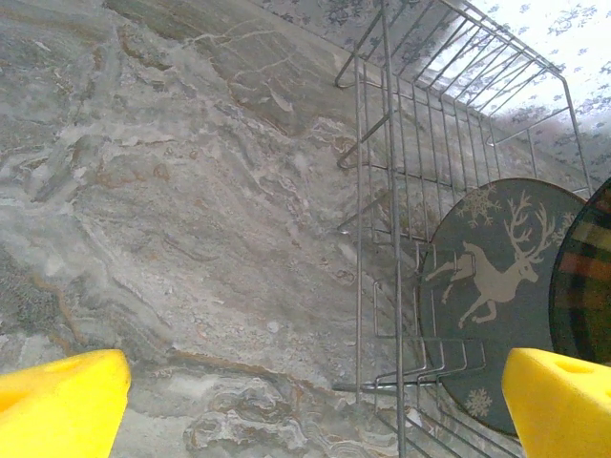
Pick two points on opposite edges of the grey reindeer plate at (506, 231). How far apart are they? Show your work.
Real size: about 21.4 cm
Edges: (465, 410), (515, 178)
Size in pixels = sqrt((515 - 465)^2 + (410 - 178)^2) = 237 px
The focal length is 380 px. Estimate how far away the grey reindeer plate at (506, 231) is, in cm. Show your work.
Depth = focal length * real size / size in pixels = 380 * 21.4 / 237 = 34.3 cm
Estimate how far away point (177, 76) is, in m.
0.356
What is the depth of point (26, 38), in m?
0.301
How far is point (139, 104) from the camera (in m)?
0.331
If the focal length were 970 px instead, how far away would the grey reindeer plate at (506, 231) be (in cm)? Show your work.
Depth = focal length * real size / size in pixels = 970 * 21.4 / 237 = 87.6 cm
